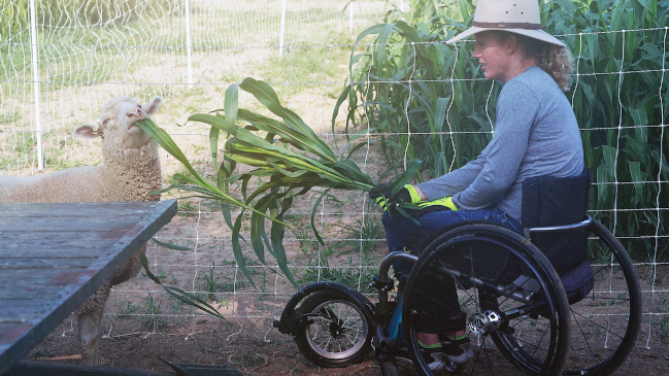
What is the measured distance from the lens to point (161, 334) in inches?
140

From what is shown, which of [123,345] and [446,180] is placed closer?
[446,180]

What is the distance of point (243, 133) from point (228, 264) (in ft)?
6.44

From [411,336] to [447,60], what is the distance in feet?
8.06

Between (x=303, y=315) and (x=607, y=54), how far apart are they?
2.70 metres

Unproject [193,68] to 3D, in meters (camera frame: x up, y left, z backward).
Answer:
(1.61, 1.90, -9.12)

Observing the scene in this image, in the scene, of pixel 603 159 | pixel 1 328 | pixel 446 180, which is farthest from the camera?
pixel 603 159

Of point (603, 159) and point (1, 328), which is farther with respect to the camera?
point (603, 159)

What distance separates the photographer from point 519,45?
102 inches

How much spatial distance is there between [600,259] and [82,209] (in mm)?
3273

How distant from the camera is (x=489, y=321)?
2419 mm

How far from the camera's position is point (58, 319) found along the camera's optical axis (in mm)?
1357

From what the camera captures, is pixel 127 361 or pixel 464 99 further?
pixel 464 99

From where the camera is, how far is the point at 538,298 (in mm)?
2436

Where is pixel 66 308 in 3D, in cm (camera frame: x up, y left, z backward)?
(-25, 55, -139)

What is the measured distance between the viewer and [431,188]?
279 centimetres

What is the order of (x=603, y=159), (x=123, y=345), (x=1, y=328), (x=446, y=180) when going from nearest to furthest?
(x=1, y=328)
(x=446, y=180)
(x=123, y=345)
(x=603, y=159)

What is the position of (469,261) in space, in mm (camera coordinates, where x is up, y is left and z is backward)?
(-266, -491, -2487)

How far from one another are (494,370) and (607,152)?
1610 millimetres

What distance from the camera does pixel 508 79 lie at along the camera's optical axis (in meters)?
2.65

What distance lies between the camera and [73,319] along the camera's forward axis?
375cm

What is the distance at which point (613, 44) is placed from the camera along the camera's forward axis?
4169 millimetres

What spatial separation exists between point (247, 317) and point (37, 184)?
1.30 meters
